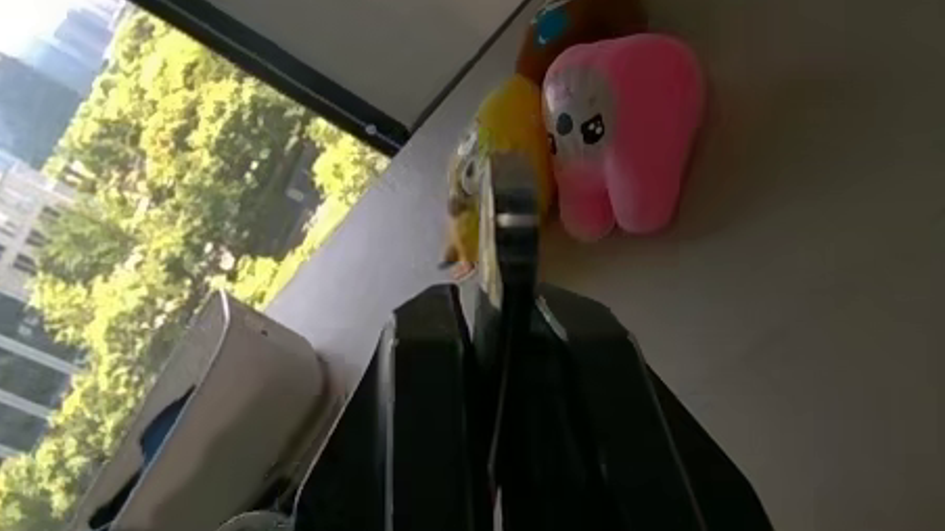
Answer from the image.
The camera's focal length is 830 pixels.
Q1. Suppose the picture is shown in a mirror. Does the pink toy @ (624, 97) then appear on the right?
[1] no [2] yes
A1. 1

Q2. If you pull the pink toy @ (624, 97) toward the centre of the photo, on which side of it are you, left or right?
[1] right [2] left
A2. 2

